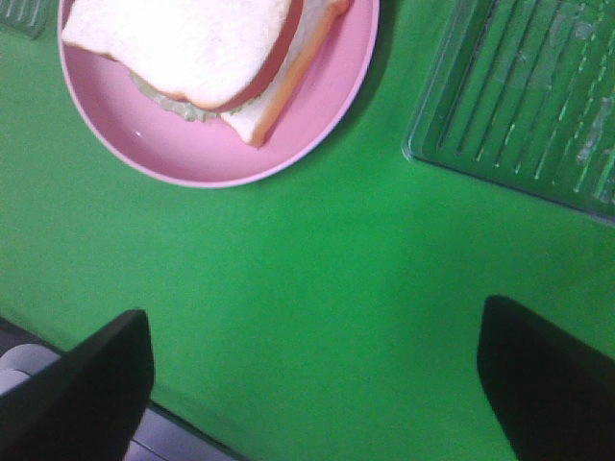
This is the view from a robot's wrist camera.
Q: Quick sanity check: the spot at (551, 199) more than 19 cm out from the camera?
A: yes
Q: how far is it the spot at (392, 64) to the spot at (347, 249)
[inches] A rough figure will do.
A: Roughly 4 in.
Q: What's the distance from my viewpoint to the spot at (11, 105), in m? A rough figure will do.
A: The camera is 0.36 m from the spot at (11, 105).
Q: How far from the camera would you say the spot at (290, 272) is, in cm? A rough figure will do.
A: About 31 cm.
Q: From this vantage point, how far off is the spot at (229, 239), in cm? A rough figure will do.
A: Depth: 32 cm.
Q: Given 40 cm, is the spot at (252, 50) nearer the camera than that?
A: yes
